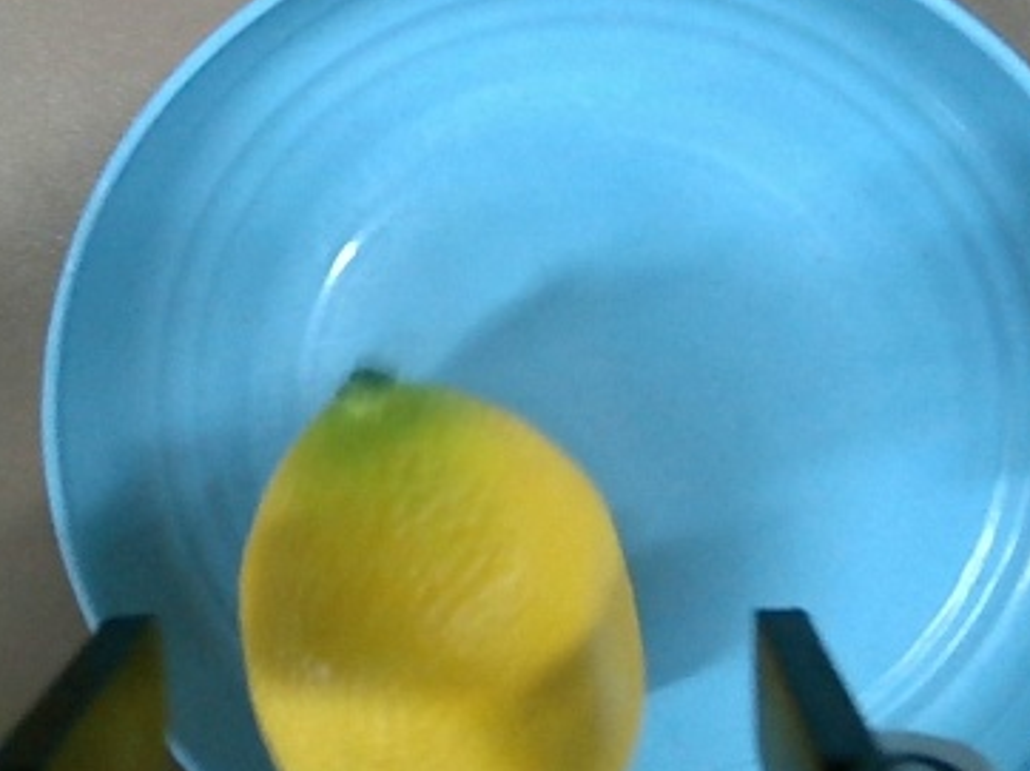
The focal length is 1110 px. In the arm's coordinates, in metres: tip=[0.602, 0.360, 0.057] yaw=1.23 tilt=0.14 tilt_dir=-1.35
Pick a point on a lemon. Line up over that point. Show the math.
Lemon: at (442, 630)
Where the gripper would land: (461, 635)
Gap right in the picture ≈ -0.003 m
Gap up in the picture ≈ 0.001 m
Picture right, in the arm's axes = (cos(yaw), sin(yaw)) = (cos(1.23), sin(1.23)) = (0.334, 0.942)
Picture up, in the arm's axes = (-sin(yaw), cos(yaw)) = (-0.942, 0.334)
Move = gap right · picture right + gap up · picture up = -0.003 · (0.334, 0.942) + 0.001 · (-0.942, 0.334) = (-0.002, -0.002) m
New position = tip + move = (0.602, 0.360) + (-0.002, -0.002) = (0.600, 0.358) m
Length of the move = √((-0.002)² + (-0.002)²) = 0.003 m
Lined up to begin with (within 0.02 m)? 0.003 < 0.02, so yes
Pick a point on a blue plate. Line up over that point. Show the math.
Blue plate: at (655, 172)
Where the gripper would land: (461, 635)
Gap right in the picture ≈ 0.029 m
Gap up in the picture ≈ 0.062 m
Picture right, in the arm's axes = (cos(yaw), sin(yaw)) = (cos(1.23), sin(1.23)) = (0.334, 0.942)
Picture up, in the arm's axes = (-sin(yaw), cos(yaw)) = (-0.942, 0.334)
Move = gap right · picture right + gap up · picture up = 0.029 · (0.334, 0.942) + 0.062 · (-0.942, 0.334) = (-0.049, 0.048) m
New position = tip + move = (0.602, 0.360) + (-0.049, 0.048) = (0.553, 0.408) m
Length of the move = √((-0.049)² + 0.048²) = 0.069 m
Lined up to begin with (within 0.02 m)? 0.069 ≥ 0.02, so no
